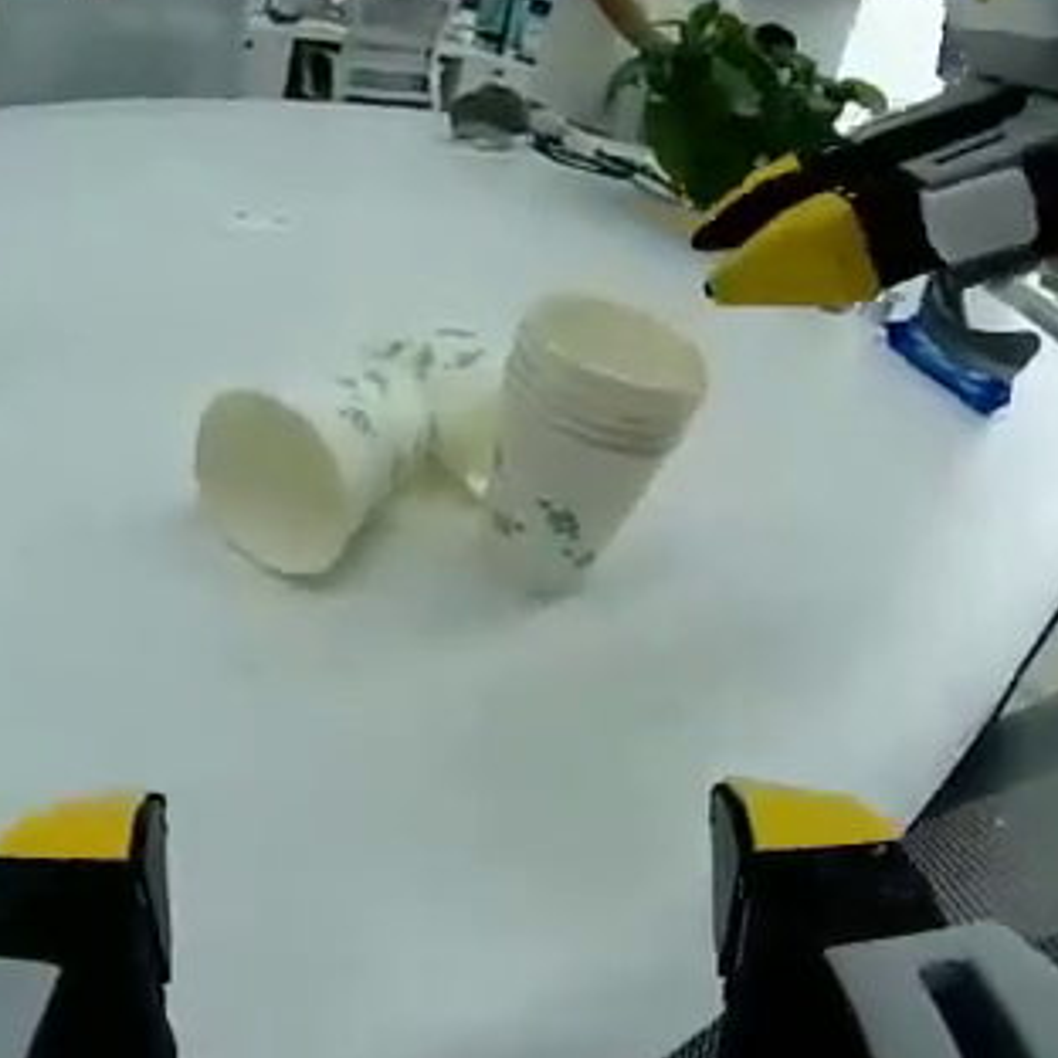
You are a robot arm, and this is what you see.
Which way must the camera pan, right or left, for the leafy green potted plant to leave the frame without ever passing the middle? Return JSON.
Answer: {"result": "left"}
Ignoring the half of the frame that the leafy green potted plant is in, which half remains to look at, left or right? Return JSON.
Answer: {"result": "left"}
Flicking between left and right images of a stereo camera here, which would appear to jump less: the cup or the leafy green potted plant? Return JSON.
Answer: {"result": "the leafy green potted plant"}
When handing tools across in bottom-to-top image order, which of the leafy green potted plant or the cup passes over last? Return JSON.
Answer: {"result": "the leafy green potted plant"}
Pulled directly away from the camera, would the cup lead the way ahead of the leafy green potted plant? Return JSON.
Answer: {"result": "no"}
